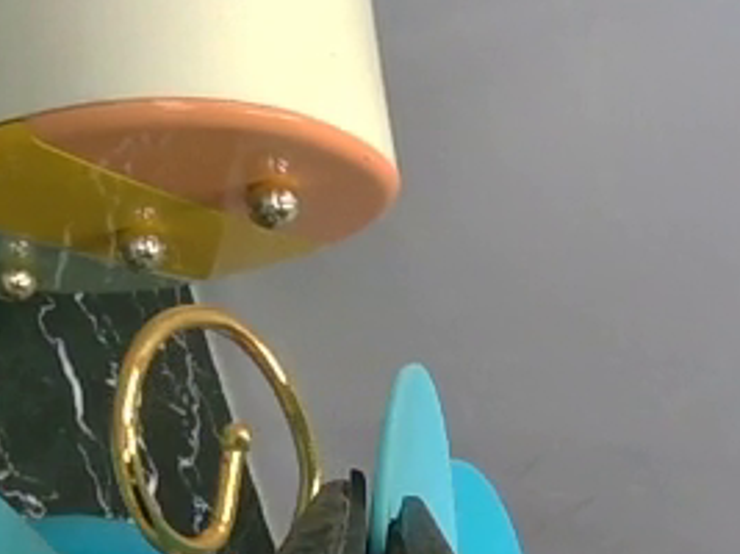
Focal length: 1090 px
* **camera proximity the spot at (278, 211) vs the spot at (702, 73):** The spot at (278, 211)
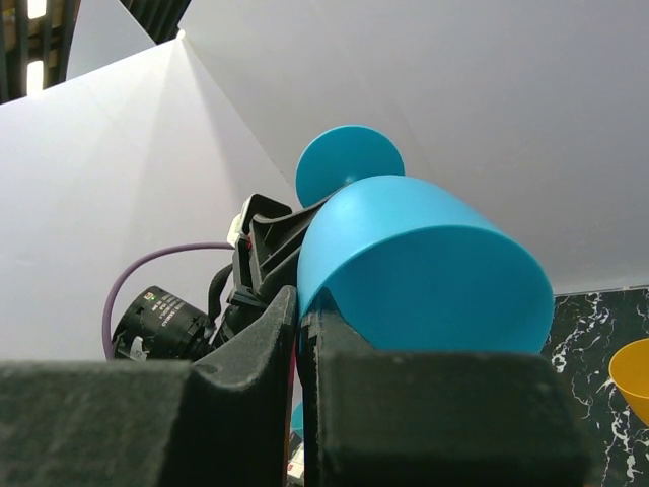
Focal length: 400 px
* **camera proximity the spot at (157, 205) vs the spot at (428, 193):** The spot at (428, 193)
